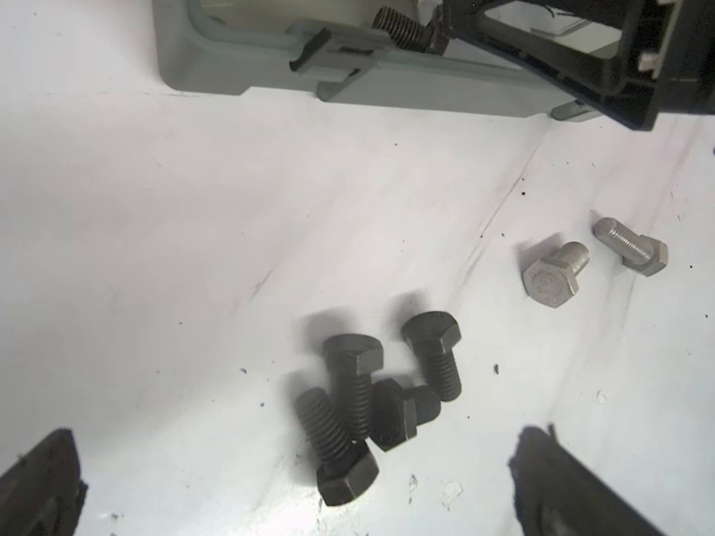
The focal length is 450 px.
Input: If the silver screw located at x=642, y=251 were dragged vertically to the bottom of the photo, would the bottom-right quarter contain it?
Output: yes
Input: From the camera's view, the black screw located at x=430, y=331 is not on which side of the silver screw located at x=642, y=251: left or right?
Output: right
